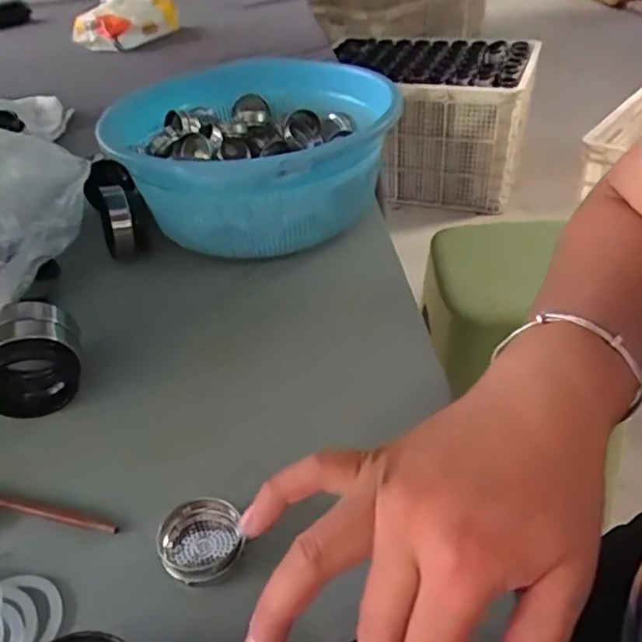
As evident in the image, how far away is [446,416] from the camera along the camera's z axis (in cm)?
26.9

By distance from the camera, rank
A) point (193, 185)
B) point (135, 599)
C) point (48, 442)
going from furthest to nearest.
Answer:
point (193, 185)
point (48, 442)
point (135, 599)

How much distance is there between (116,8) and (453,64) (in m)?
1.130

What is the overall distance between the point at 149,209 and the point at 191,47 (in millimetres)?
1076

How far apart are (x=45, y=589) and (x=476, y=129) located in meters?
1.836

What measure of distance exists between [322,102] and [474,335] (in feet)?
1.206

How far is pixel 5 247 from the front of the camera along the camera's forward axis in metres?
0.463

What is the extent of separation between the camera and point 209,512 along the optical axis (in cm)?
34.4

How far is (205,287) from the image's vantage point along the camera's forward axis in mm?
553

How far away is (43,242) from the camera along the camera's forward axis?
1.464ft

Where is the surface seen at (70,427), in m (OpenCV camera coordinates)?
(-0.179, 0.077, 0.435)

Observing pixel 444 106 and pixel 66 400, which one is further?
pixel 444 106

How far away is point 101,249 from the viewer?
23.49 inches

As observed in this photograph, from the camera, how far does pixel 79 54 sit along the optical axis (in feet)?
4.656

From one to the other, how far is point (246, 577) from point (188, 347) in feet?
0.779

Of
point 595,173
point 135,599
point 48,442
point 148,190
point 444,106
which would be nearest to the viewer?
point 135,599

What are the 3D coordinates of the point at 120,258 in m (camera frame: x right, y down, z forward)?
(-0.190, -0.059, 0.576)

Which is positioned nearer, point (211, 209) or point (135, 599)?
point (135, 599)

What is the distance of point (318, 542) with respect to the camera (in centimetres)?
23.8

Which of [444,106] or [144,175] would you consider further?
[444,106]

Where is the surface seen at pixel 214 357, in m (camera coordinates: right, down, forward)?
(-0.091, 0.031, 0.522)

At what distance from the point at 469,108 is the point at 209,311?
158.2cm

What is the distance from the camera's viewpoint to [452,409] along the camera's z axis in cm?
27.1
